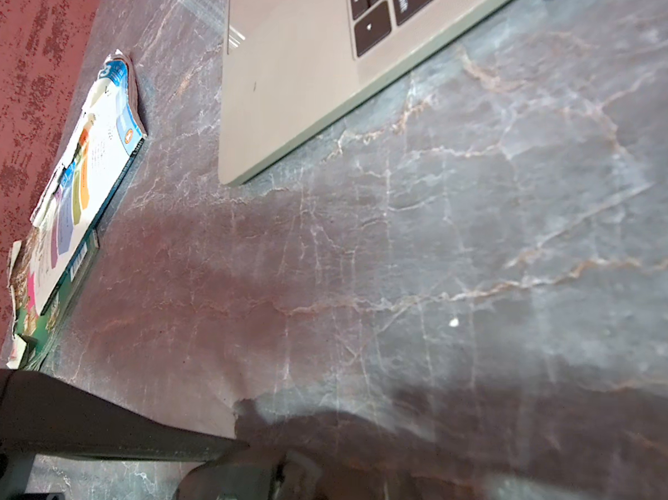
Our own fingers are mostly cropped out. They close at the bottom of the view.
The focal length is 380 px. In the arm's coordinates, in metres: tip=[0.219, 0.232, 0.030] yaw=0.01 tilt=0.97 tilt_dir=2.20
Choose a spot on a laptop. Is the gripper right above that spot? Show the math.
Laptop: pixel (337, 20)
Spot straight below the gripper: (399, 477)
Gap right in the picture ≈ -0.018 m
Gap up in the picture ≈ 0.167 m
Picture right, in the arm's axes = (cos(yaw), sin(yaw)) = (cos(0.01), sin(0.01)) = (1.000, 0.010)
Picture up, in the arm's axes = (-sin(yaw), cos(yaw)) = (-0.010, 1.000)
Move = gap right · picture right + gap up · picture up = -0.018 · (1.000, 0.010) + 0.167 · (-0.010, 1.000) = (-0.020, 0.167) m
Target = tip + move = (0.219, 0.232) + (-0.020, 0.167) = (0.199, 0.399) m
Distance to move = √((-0.020)² + 0.167²) = 0.168 m
Lined up (within 0.02 m)? 0.168 ≥ 0.02, so no
